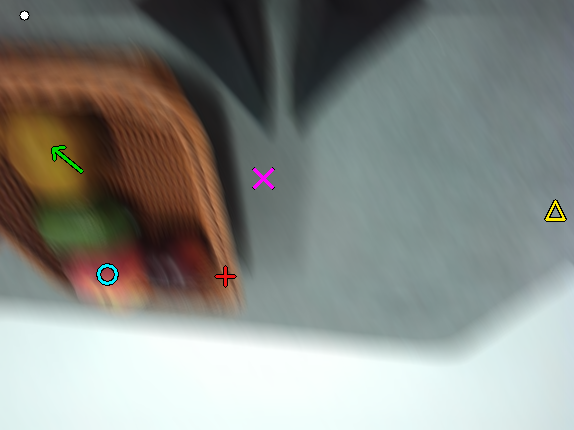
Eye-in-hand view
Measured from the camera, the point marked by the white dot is 234 millimetres away.
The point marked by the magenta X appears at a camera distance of 339 millimetres.
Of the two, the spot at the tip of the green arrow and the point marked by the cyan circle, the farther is the point marked by the cyan circle.
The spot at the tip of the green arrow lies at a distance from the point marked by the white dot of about 77 millimetres.
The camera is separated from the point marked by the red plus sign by 371 millimetres.
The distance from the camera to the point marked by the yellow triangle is 336 millimetres.
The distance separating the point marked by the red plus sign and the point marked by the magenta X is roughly 100 millimetres.
